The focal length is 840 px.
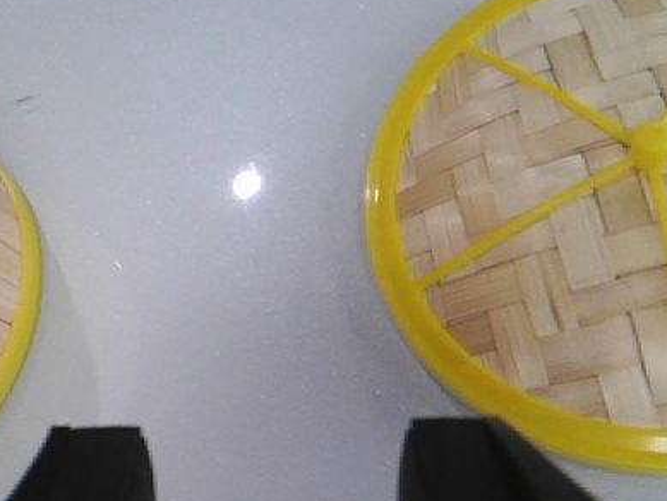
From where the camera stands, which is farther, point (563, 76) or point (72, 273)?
point (72, 273)

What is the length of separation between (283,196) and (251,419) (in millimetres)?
107

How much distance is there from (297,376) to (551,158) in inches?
5.45

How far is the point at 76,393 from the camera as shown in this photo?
1.265ft

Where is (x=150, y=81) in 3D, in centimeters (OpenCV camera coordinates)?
(-9.8, -9.0, 44.5)

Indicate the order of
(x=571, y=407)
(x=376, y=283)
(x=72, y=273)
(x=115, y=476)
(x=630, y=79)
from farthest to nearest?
(x=72, y=273) > (x=376, y=283) > (x=630, y=79) > (x=571, y=407) > (x=115, y=476)

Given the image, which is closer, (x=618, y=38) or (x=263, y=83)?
(x=618, y=38)

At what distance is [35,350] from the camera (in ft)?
1.306

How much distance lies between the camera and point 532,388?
12.83 inches

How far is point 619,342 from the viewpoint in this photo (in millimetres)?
319

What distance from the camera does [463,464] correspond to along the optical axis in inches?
4.03

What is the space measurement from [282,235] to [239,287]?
1.24 inches

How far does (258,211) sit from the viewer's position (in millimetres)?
403

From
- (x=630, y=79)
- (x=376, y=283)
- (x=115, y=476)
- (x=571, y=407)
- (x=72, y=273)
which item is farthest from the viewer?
(x=72, y=273)

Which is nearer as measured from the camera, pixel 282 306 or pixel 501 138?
pixel 501 138

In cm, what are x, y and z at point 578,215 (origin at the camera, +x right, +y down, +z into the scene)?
(9.2, -1.3, 33.2)

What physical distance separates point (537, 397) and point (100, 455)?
250 mm

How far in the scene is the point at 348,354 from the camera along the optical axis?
0.369 metres

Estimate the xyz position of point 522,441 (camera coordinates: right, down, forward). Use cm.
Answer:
(2.3, 2.3, 10.5)

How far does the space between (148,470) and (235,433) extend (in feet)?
0.867

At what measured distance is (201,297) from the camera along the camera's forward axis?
39.1 centimetres

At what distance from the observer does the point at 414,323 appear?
0.348m
